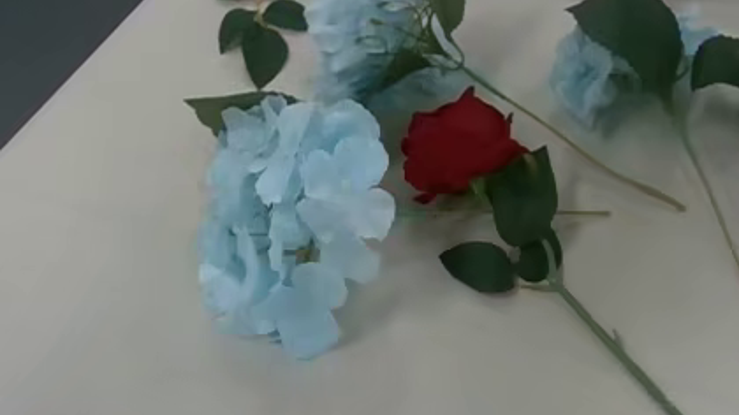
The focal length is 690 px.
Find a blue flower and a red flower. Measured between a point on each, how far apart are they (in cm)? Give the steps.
Blue flower: pixel (289, 211), depth ≈ 39.7 cm
Red flower: pixel (447, 150), depth ≈ 46.8 cm
Gap in the image plane ≈ 10.4 cm
Depth gap = 46.8 − 39.7 = 7.1 cm
Distance = √(gap in the image plane² + depth gap²) = √(10.4² + 7.1²) = 12.6 cm
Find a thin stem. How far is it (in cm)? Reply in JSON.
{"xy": [651, 192], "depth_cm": 52.0}
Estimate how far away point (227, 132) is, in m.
0.439
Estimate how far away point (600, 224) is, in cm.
50.3
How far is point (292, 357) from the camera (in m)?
0.442
